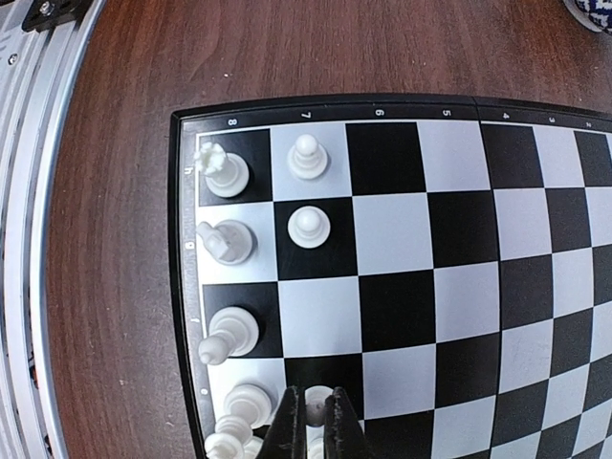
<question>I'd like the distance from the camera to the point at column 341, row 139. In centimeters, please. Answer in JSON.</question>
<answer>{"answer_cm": 13.0}</answer>
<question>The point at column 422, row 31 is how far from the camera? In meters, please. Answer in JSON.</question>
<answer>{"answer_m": 0.152}</answer>
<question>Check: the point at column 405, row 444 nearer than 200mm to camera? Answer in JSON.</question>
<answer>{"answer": true}</answer>
